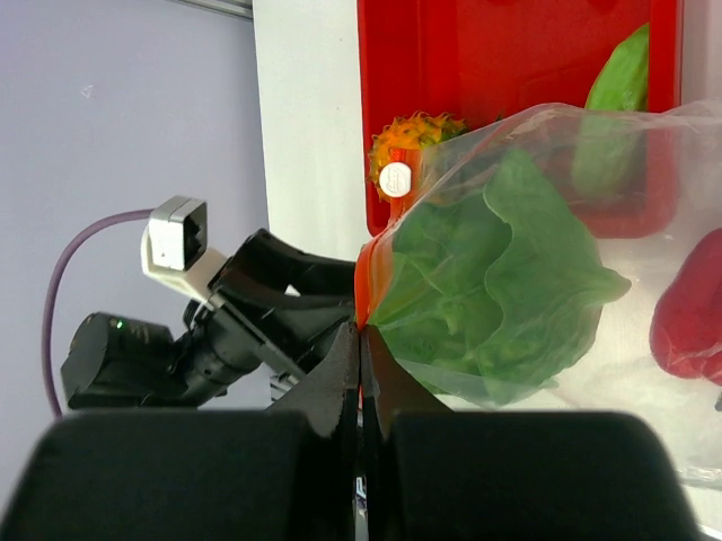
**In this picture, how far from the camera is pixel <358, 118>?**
60.5 centimetres.

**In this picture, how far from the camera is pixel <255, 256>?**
33.9 centimetres.

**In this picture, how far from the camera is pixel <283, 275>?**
35.1 centimetres.

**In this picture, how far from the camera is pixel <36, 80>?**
65.2 centimetres.

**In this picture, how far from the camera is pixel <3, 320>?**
64.0 centimetres.

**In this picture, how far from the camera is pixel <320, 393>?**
8.7 centimetres.

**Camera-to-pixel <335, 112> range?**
64.3 centimetres.

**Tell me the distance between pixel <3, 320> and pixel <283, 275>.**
55.1 centimetres.

